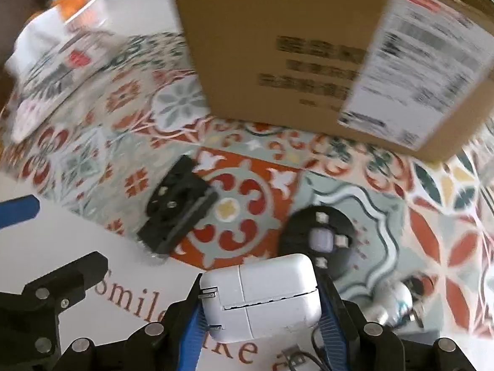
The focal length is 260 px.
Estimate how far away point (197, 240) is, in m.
0.20
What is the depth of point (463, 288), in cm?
16.4
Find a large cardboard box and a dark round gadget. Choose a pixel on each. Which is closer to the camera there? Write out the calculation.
Large cardboard box: pixel (365, 42), depth ≈ 11.6 cm
Dark round gadget: pixel (318, 232), depth ≈ 16.3 cm
Comparison: 11.6 < 16.3
Closer: large cardboard box
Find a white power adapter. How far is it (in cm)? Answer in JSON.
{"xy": [271, 296], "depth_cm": 8.8}
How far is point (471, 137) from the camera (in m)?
0.15
